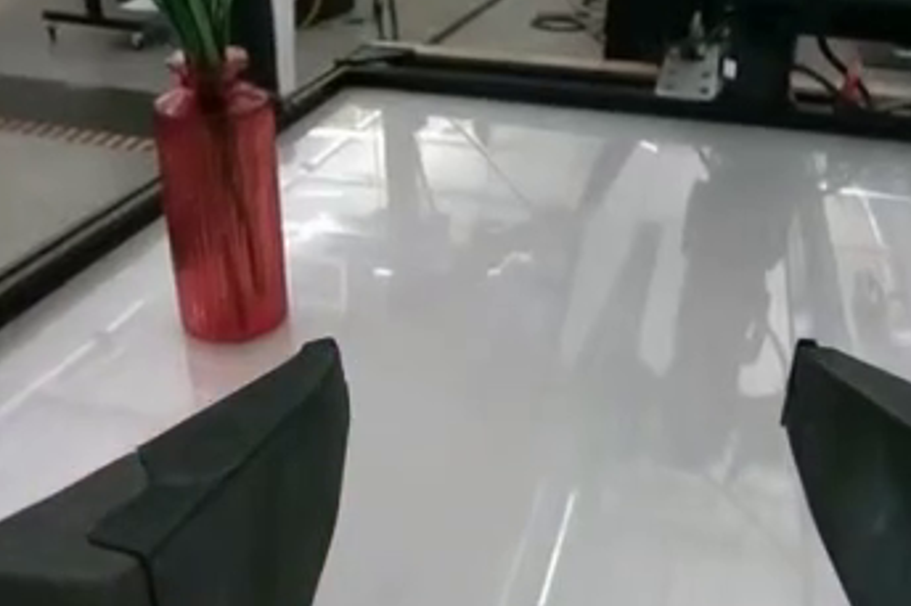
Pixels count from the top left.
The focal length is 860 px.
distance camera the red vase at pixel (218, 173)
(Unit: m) 0.378 metres
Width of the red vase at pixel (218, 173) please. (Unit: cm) 5.2 centimetres
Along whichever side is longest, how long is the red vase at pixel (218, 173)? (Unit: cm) 12.5 centimetres
